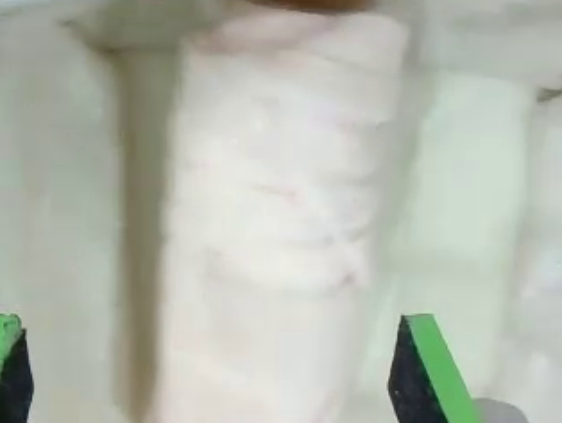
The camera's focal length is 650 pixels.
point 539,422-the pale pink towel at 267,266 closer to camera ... pale pink towel at 267,266
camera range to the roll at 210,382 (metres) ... 0.226
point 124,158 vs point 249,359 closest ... point 249,359
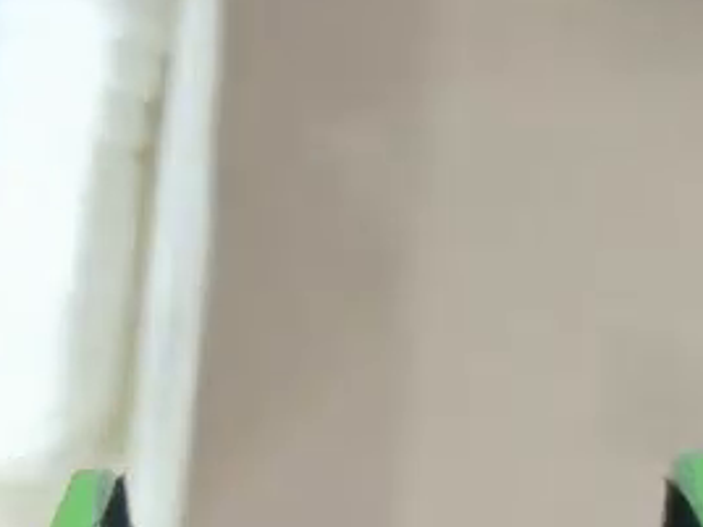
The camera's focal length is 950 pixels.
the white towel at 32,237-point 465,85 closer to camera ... white towel at 32,237
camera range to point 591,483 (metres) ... 0.439
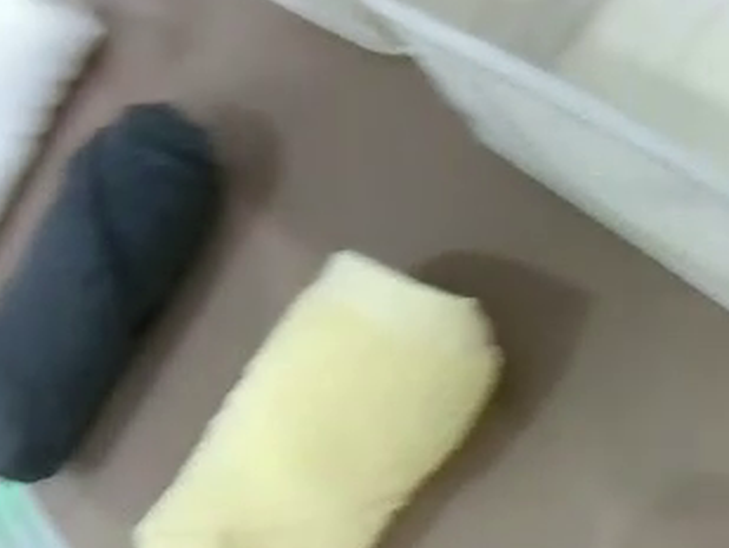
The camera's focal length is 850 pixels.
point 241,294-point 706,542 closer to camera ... point 706,542
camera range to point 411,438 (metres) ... 0.309
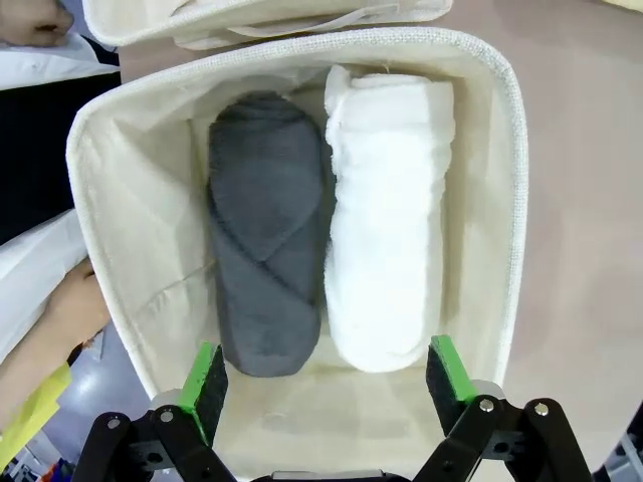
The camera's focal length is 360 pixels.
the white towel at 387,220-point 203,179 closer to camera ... white towel at 387,220
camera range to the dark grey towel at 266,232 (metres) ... 0.233
